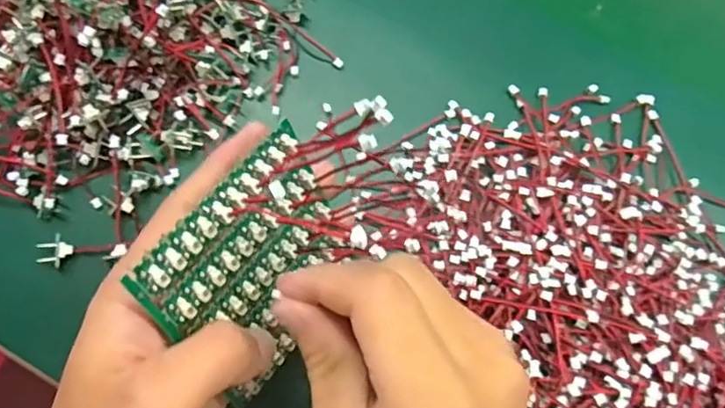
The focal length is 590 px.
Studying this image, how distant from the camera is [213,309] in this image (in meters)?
0.214

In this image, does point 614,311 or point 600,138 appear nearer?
point 614,311

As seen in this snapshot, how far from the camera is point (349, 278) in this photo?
178mm

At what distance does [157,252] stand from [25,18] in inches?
6.74

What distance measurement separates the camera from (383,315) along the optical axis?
16.5 cm

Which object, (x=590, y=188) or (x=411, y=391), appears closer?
(x=411, y=391)

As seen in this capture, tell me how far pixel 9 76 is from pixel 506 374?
27.5 centimetres

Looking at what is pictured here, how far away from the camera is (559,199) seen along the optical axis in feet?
0.970

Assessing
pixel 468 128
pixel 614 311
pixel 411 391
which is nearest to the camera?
pixel 411 391

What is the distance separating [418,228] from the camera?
29.5 centimetres

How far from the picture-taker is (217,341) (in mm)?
194

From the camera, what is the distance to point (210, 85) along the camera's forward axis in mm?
312

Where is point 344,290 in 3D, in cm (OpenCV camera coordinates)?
(-0.6, 2.6, 17.7)

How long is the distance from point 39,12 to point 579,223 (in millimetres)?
279

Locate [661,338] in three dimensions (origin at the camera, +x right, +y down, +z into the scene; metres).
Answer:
(0.136, 0.061, 0.268)

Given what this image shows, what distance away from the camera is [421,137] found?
1.026 ft

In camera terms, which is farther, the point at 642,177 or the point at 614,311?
the point at 642,177

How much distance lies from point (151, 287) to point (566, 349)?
187 millimetres

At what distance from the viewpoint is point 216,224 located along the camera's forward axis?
20.4 centimetres

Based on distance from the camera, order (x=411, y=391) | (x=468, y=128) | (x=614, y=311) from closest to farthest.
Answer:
(x=411, y=391), (x=614, y=311), (x=468, y=128)

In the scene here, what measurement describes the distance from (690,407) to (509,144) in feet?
0.487

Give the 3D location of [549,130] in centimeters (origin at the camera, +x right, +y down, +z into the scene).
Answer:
(9.8, -3.8, 31.0)
